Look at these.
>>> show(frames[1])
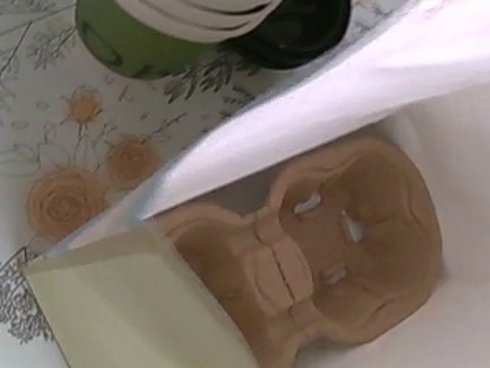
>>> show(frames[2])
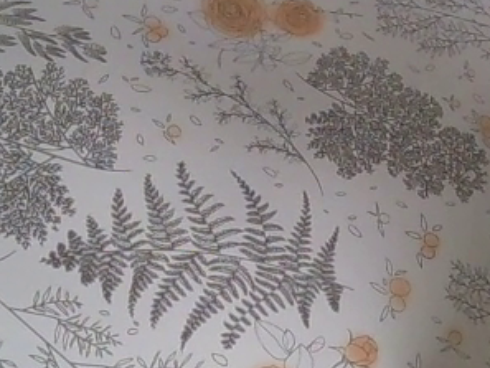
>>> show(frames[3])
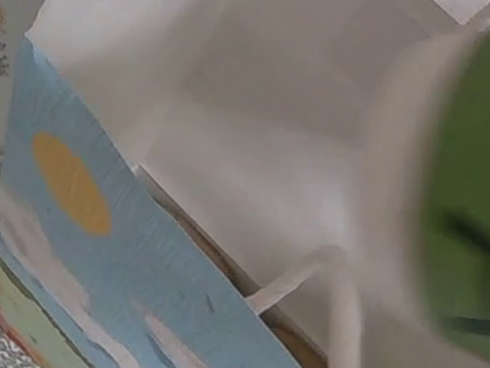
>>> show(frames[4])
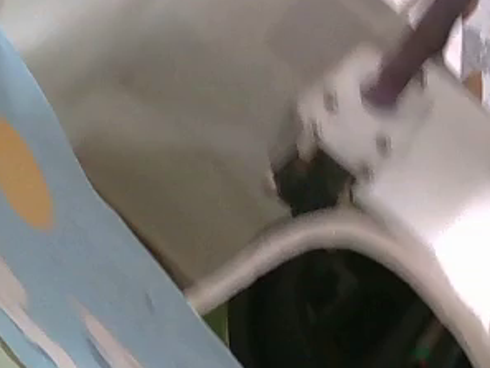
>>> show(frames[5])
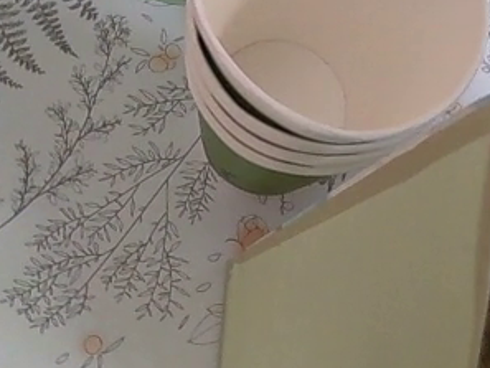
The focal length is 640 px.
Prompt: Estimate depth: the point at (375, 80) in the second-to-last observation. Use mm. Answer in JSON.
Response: {"result_mm": 138}

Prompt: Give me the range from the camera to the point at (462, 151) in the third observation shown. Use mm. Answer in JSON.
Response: {"result_mm": 98}

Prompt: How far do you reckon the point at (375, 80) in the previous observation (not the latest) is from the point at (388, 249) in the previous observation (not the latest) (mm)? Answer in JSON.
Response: {"result_mm": 37}

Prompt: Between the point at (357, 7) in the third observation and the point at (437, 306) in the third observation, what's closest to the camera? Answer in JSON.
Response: {"result": "point at (437, 306) in the third observation"}

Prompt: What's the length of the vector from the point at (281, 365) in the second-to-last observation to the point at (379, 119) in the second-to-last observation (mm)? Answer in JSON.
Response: {"result_mm": 85}

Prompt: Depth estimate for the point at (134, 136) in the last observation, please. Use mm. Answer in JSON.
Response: {"result_mm": 327}

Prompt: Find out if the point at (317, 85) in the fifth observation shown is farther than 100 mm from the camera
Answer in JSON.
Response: {"result": true}

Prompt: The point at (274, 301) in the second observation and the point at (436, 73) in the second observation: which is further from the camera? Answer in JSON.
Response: {"result": "point at (436, 73) in the second observation"}

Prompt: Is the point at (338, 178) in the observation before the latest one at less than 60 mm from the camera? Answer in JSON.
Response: {"result": false}

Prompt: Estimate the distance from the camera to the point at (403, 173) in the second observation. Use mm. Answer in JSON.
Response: {"result_mm": 391}

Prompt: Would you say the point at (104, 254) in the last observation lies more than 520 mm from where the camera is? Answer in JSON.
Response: {"result": false}

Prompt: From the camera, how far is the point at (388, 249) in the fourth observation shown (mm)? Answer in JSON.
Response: {"result_mm": 133}

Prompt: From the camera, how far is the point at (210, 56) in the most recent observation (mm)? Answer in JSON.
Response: {"result_mm": 189}

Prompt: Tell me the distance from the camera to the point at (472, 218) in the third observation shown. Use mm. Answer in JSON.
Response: {"result_mm": 97}

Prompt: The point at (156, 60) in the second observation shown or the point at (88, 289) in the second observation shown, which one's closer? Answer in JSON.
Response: {"result": "point at (88, 289) in the second observation shown"}

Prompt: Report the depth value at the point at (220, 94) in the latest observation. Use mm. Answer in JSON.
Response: {"result_mm": 193}

